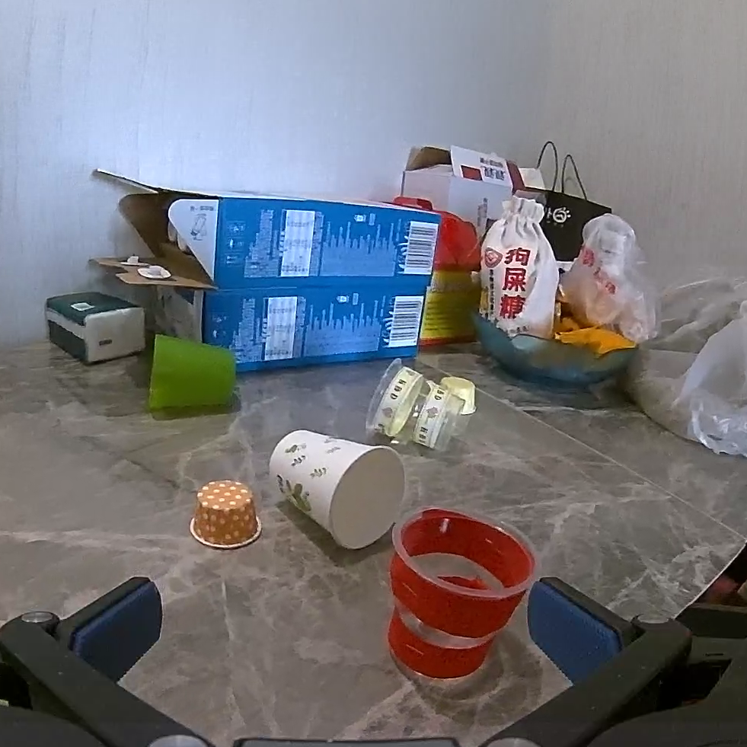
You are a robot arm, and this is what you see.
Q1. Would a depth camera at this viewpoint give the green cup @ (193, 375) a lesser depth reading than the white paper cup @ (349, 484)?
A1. No

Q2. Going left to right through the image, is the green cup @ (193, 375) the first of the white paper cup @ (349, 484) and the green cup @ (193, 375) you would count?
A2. Yes

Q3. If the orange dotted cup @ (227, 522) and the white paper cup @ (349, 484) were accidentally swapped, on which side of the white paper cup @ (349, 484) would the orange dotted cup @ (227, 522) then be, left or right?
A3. Right

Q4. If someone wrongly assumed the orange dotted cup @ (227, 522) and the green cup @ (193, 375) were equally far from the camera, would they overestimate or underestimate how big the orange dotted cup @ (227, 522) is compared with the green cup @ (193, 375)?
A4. Overestimate

